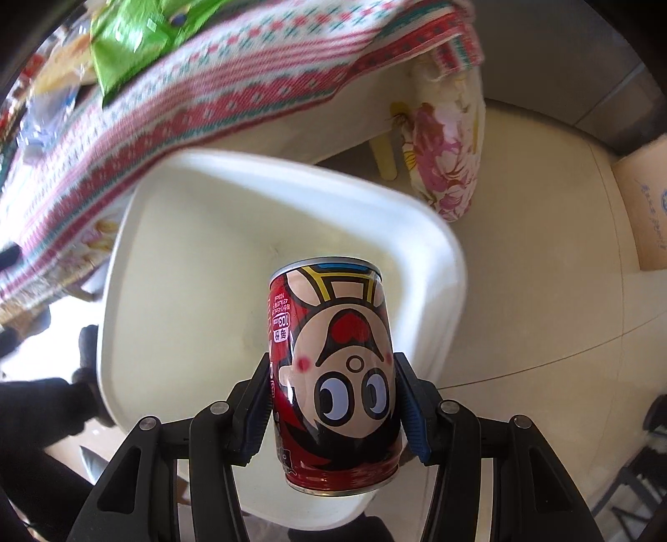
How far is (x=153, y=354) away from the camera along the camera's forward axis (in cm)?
18.5

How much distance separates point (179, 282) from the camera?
0.199 metres

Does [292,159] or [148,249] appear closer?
[148,249]

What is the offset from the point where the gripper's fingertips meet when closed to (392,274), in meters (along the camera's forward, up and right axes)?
(0.080, 0.052, 0.046)

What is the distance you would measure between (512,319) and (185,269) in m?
0.469

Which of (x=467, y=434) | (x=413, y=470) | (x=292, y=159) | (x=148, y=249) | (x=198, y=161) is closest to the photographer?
(x=467, y=434)

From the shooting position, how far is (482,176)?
0.360 meters

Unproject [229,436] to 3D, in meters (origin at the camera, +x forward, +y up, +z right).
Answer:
(0.067, -0.046, -0.034)

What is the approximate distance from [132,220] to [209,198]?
0.065 m

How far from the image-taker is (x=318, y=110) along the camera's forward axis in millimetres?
153

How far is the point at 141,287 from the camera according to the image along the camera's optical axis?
16.1cm

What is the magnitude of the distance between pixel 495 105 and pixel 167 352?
0.692 meters

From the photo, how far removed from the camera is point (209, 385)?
0.241m

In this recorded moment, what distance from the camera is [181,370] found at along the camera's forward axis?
0.216 metres

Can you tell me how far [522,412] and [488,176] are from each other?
0.452 meters

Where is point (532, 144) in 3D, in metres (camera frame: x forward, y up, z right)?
(0.351, 0.310, 0.414)

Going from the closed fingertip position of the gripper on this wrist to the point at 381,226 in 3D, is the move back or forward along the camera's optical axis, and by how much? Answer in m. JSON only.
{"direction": "forward", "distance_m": 0.023}

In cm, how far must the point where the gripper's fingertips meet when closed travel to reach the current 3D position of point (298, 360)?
4.8

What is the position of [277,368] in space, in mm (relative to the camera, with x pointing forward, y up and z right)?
(89, -28, -21)

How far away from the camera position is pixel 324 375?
8.1 cm

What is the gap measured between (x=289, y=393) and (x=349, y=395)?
2.1 centimetres

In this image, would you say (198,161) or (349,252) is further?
(349,252)

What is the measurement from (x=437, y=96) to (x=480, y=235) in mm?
277

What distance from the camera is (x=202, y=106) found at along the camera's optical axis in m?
0.096

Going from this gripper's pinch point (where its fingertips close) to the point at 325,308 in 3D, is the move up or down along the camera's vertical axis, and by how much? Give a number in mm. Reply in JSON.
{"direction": "up", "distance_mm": 31}

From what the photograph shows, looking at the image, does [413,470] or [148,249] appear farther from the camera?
[413,470]

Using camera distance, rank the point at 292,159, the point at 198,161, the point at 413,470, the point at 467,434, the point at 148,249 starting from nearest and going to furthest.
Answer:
the point at 467,434 → the point at 198,161 → the point at 148,249 → the point at 292,159 → the point at 413,470
